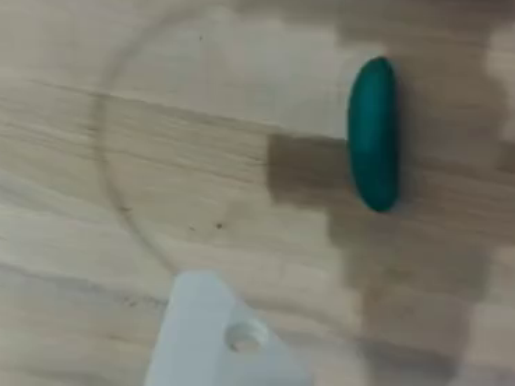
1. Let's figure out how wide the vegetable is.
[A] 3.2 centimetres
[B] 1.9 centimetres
A
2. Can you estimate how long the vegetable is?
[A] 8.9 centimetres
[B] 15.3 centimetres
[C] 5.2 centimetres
A
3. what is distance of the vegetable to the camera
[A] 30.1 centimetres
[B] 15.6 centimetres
A
